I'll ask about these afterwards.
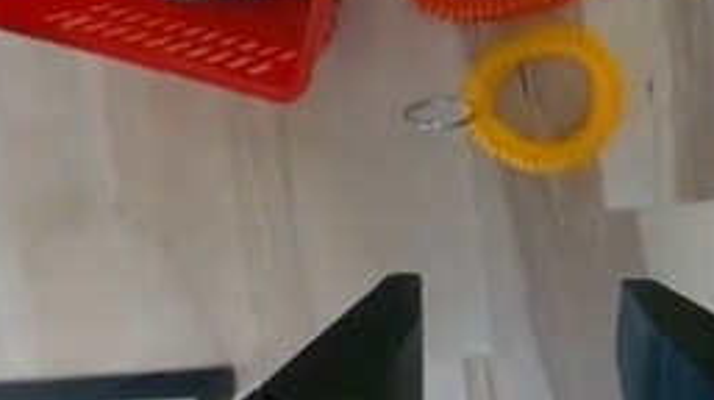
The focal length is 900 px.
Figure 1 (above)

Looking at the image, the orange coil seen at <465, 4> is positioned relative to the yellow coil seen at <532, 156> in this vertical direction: up.
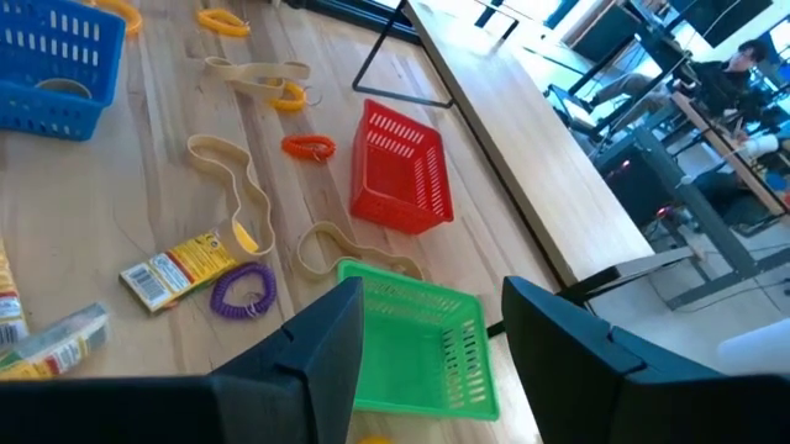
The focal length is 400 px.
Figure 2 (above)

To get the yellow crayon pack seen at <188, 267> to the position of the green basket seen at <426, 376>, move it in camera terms 0.19 m right, 0.11 m down and 0.08 m forward.
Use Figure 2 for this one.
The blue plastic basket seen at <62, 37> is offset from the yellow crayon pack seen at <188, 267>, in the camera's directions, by 0.13 m left, 0.19 m up and 0.04 m forward.
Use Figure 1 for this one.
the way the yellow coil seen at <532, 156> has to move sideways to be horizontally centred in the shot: left.
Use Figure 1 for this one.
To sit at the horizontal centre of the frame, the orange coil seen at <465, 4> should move left.
